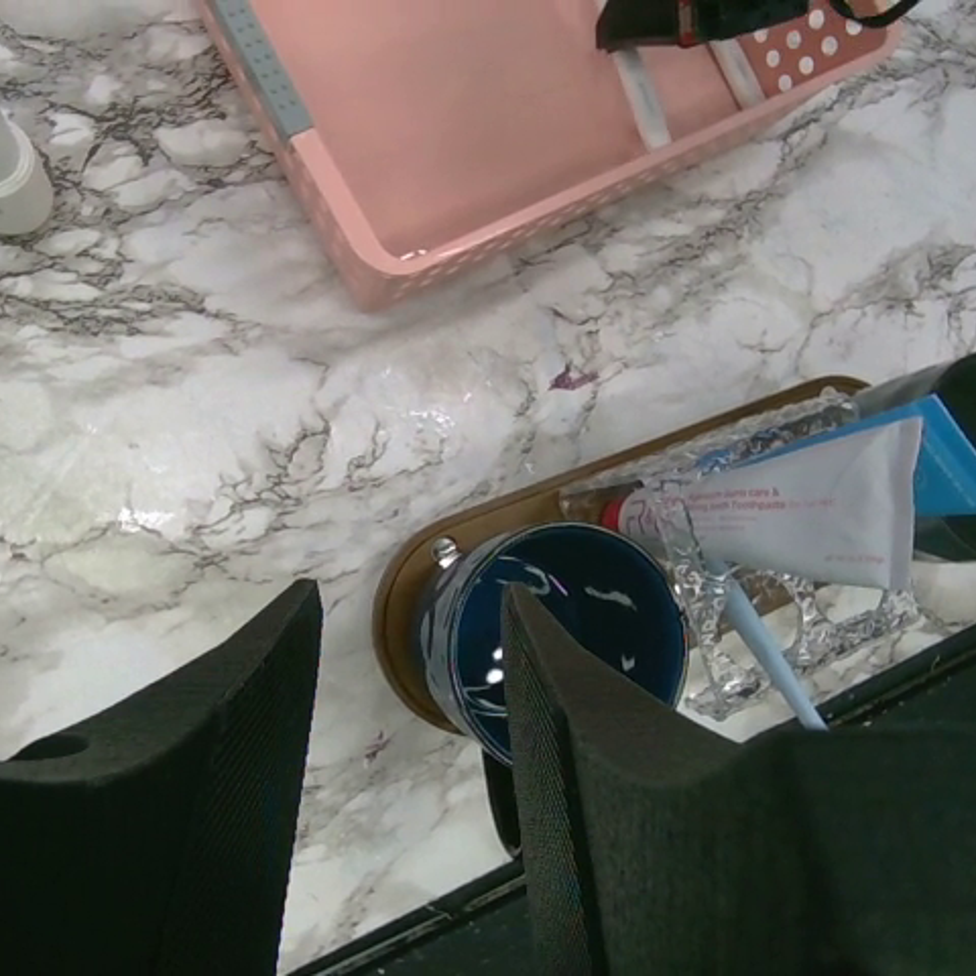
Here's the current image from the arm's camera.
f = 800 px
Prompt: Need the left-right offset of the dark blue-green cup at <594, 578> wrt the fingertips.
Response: 6 cm right

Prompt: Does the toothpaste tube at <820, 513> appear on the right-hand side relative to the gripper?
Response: yes

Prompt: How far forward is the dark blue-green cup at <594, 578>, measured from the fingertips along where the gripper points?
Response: 9 cm

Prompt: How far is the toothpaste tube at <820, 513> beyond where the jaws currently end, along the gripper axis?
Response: 7 cm

